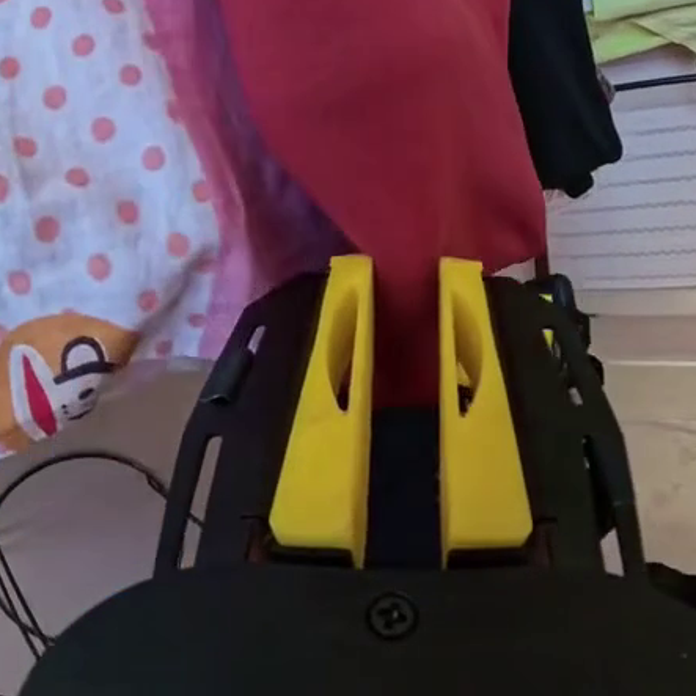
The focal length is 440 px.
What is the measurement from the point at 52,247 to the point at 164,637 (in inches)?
5.30

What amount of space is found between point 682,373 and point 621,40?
1.511 m

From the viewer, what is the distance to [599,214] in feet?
7.256

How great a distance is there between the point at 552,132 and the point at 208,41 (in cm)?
52.6

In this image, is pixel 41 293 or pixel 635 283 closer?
pixel 41 293

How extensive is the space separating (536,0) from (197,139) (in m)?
0.564

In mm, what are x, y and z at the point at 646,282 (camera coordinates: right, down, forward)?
(1740, -337, 2194)

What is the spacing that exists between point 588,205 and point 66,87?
263.7 cm

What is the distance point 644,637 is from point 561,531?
0.072 feet

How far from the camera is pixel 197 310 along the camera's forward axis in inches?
7.52

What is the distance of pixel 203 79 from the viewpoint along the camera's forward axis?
0.544 ft

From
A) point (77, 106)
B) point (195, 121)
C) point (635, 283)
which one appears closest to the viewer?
point (77, 106)

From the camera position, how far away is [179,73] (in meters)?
0.159

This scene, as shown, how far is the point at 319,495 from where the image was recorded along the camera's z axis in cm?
7.3

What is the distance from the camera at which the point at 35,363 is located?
0.144 meters

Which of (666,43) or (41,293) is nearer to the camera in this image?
(41,293)

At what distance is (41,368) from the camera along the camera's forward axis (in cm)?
14.6

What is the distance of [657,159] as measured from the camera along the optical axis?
1.811 m

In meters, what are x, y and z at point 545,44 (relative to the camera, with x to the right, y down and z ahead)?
(0.264, -0.409, 0.469)

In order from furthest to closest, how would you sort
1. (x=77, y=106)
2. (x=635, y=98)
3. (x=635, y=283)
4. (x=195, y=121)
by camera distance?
(x=635, y=283) > (x=635, y=98) > (x=195, y=121) > (x=77, y=106)

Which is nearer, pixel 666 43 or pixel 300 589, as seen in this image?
pixel 300 589

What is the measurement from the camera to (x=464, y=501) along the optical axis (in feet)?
0.229

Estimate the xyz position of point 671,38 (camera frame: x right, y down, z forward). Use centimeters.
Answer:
(140.0, -132.0, 127.0)
